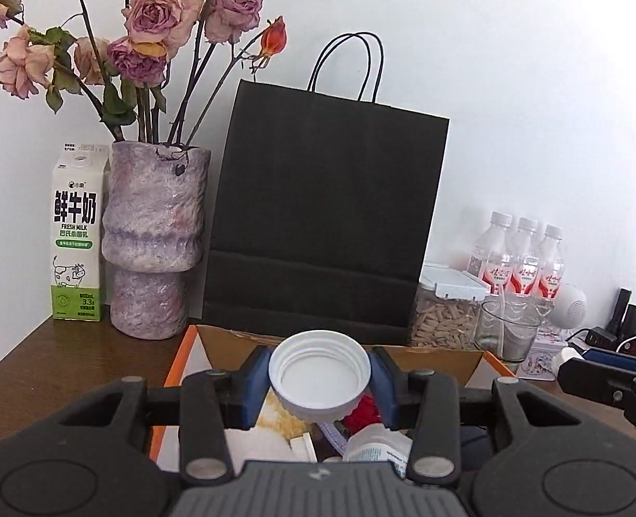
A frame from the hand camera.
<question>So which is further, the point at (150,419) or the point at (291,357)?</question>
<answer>the point at (291,357)</answer>
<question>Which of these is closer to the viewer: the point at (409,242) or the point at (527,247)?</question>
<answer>the point at (409,242)</answer>
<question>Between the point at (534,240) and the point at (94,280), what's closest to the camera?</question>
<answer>the point at (94,280)</answer>
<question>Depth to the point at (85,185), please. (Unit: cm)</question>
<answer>41.3 centimeters</answer>
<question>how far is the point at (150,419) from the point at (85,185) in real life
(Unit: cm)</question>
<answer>42.6 centimeters</answer>
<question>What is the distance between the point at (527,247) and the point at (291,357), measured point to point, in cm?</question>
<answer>55.0 centimeters</answer>
